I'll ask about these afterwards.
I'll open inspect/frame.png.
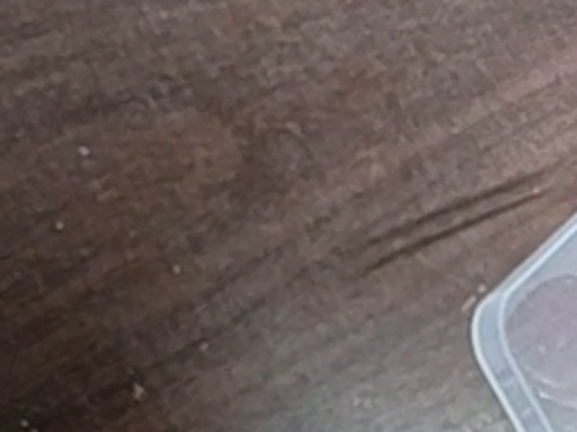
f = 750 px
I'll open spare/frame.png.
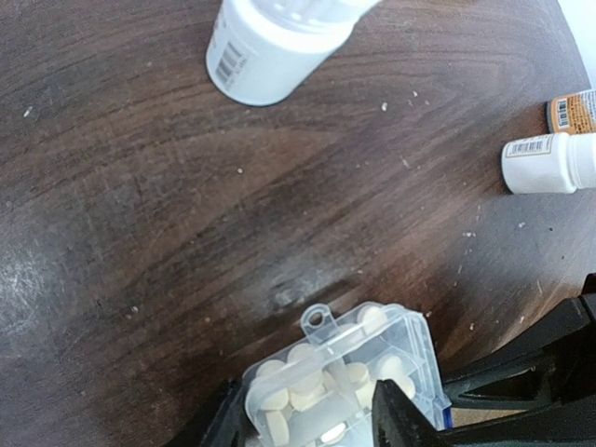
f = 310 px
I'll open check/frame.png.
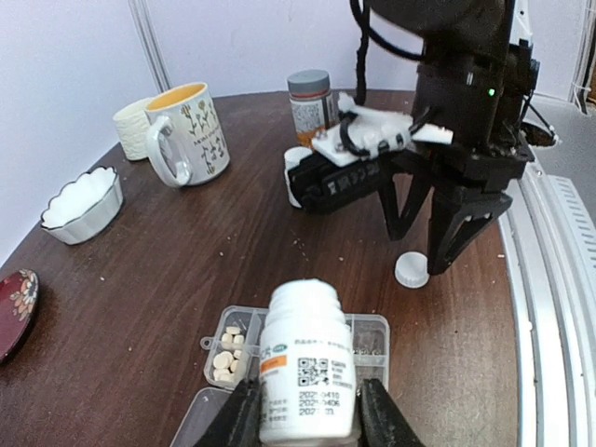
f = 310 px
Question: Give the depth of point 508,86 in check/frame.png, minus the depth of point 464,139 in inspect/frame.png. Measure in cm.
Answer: 16.1 centimeters

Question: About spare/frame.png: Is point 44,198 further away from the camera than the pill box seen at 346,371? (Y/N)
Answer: N

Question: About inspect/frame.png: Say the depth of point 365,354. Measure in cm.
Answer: around 15.3 centimeters

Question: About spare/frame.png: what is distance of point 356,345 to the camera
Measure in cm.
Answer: around 9.5 centimeters

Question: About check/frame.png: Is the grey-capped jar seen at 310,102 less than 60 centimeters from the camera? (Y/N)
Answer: Y

